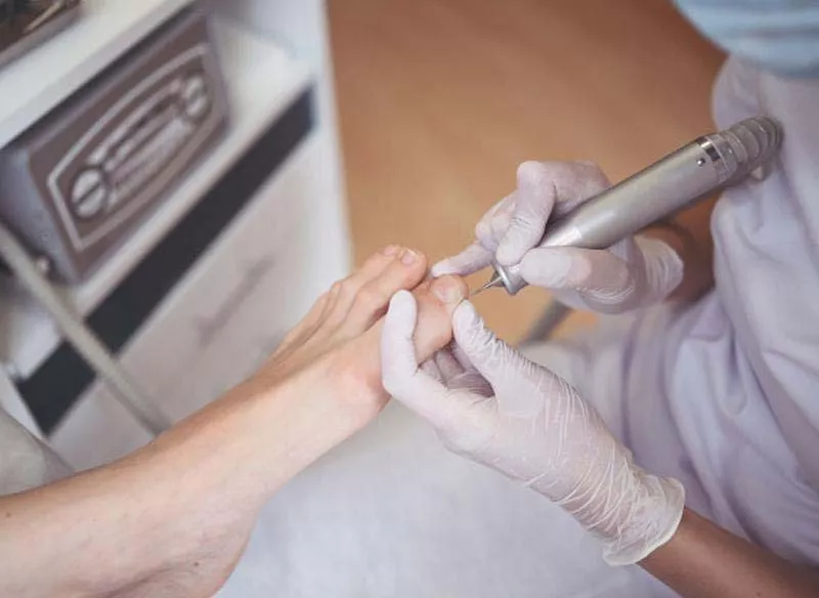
Input: The electric nail drill handpiece at column 659, row 191 width?
Output: about 2.5 centimeters
Input: What's the physical length of the electric nail drill handpiece at column 659, row 191?
Output: about 16.6 centimeters
Input: distance camera the electric nail drill handpiece at column 659, row 191
Output: about 66.6 centimeters
Input: Guess how far the drawer front at column 214, row 318 is from the lens.
Output: about 94.2 centimeters
